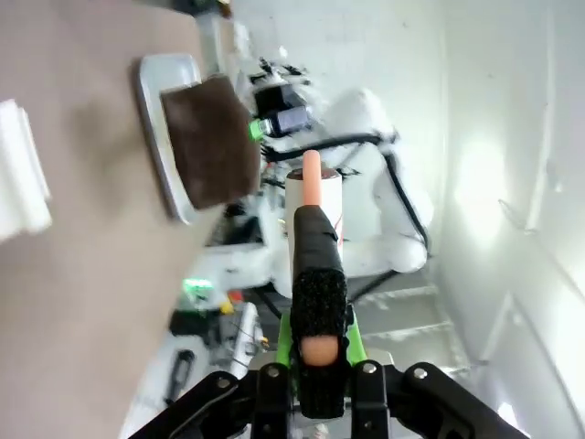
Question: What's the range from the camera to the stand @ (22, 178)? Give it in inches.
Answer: 7.7 in.

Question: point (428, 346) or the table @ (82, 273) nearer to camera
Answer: The table @ (82, 273).

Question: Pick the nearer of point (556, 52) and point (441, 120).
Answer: Point (556, 52).

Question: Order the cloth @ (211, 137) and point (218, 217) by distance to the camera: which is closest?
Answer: The cloth @ (211, 137).

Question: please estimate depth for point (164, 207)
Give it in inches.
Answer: 24.5 in.

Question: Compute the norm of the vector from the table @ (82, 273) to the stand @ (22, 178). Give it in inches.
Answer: 8.2 in.

